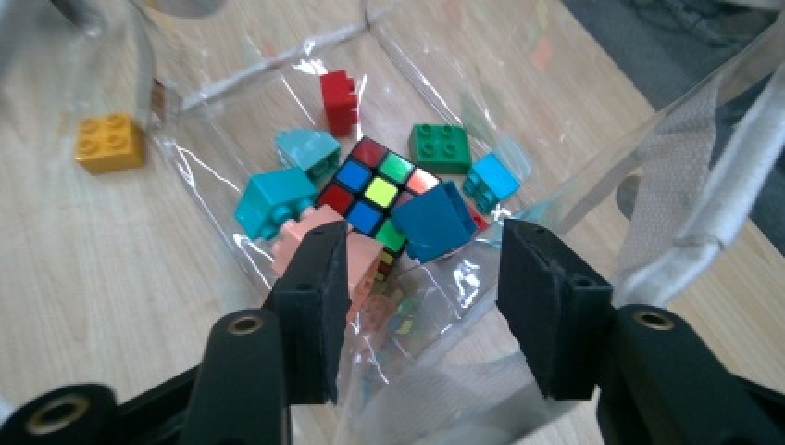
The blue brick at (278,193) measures 26 mm across.
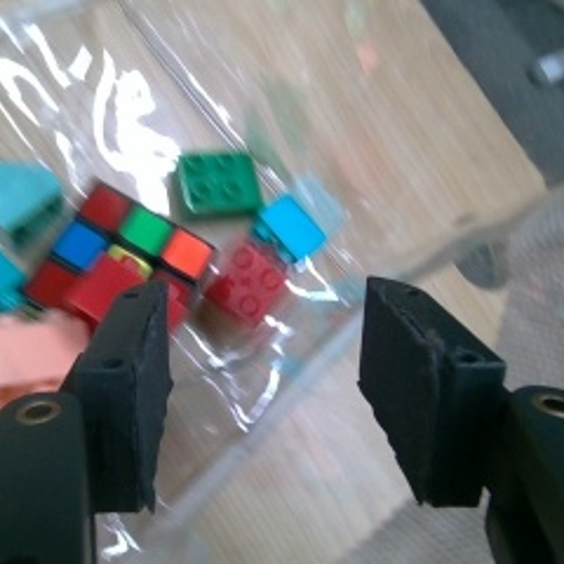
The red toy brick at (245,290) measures 27 mm across.
